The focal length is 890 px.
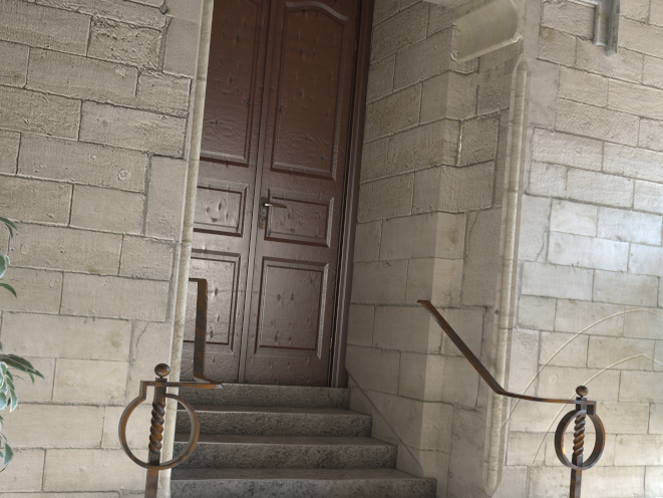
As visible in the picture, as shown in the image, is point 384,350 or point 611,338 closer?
point 611,338

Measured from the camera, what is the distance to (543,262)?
11.7 ft

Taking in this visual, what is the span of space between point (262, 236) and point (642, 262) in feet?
5.76

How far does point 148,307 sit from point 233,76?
1752mm

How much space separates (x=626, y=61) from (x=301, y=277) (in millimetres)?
1798

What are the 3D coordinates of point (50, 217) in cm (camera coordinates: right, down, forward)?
(-87, -10, 276)

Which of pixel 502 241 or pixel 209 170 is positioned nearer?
pixel 502 241

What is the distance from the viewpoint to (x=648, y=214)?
383 centimetres

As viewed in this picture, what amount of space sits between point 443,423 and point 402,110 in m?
1.47

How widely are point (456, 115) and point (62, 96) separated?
5.81ft

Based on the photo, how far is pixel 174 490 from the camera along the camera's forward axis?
3279 mm

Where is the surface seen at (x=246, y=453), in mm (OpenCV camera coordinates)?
(-354, 847, 3664)

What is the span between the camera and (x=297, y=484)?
3.49 meters

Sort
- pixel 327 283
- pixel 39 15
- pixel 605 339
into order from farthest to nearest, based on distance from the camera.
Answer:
pixel 327 283 > pixel 605 339 > pixel 39 15

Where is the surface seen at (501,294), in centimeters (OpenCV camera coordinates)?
(67, 18, 352)

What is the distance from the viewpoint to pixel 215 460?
361cm

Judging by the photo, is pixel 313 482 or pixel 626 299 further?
pixel 626 299

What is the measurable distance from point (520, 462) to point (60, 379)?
1809 mm

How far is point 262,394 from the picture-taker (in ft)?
13.9

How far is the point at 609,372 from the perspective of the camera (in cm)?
371

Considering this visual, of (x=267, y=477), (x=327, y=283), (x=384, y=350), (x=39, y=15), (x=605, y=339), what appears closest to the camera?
(x=39, y=15)

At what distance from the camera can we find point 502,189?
141 inches

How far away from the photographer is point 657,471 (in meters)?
3.81
